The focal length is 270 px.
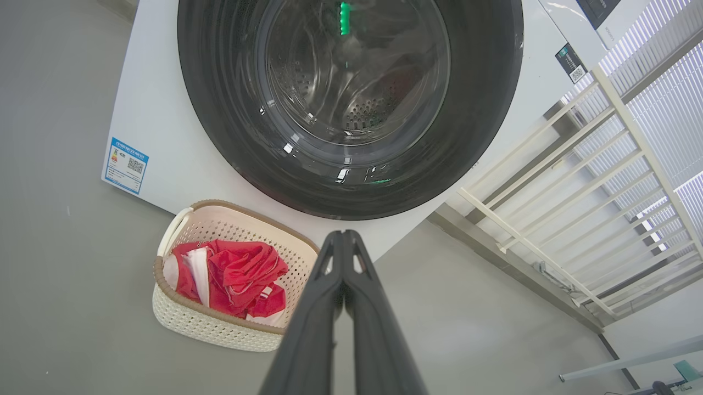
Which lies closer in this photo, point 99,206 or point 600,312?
point 99,206

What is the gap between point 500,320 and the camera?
1.340m

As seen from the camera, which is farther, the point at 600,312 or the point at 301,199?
the point at 600,312

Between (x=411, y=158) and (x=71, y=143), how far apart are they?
2.473 ft

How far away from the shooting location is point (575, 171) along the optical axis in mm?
1642

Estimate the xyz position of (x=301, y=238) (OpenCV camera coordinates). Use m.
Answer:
(-0.120, 0.062, 0.620)

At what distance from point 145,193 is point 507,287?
6.402 feet

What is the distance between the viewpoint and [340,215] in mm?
534

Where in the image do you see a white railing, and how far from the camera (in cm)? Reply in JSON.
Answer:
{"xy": [577, 219], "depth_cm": 185.9}

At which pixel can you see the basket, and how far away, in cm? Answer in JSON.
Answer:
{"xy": [219, 329], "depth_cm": 42.9}

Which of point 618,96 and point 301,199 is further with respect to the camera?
point 618,96

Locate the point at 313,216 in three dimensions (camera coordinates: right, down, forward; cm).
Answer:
(-8.9, 1.1, 59.4)

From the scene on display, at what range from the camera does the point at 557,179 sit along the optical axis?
5.613ft

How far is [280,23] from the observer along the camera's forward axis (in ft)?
1.329

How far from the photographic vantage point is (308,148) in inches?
20.45

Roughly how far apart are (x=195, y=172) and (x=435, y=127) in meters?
0.463

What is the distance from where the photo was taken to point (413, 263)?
117.8 cm

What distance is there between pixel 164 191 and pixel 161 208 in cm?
5.3

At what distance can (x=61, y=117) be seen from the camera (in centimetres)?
59.6
